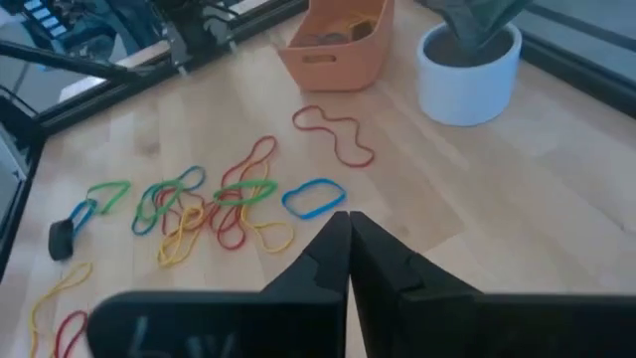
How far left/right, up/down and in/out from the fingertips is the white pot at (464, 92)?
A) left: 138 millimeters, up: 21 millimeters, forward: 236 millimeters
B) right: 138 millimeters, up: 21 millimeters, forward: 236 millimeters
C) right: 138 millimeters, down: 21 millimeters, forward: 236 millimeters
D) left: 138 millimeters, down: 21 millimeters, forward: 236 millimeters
B

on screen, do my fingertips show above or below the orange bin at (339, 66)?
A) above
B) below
B

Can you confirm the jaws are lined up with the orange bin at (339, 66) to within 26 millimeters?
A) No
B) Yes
A

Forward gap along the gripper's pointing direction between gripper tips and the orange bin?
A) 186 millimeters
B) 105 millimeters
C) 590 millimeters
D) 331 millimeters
D

